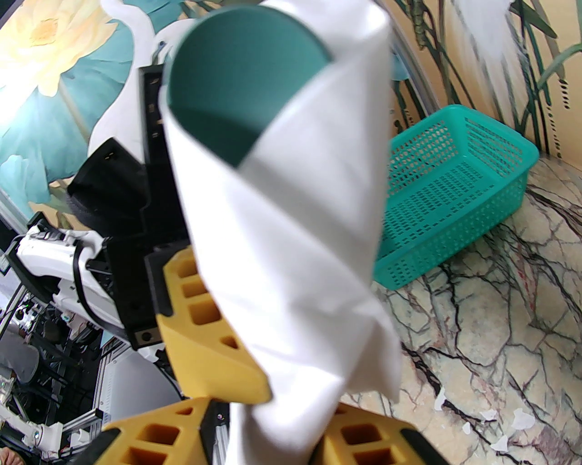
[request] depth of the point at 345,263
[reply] 62 millimeters from the camera.
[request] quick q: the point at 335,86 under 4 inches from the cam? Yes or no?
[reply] yes
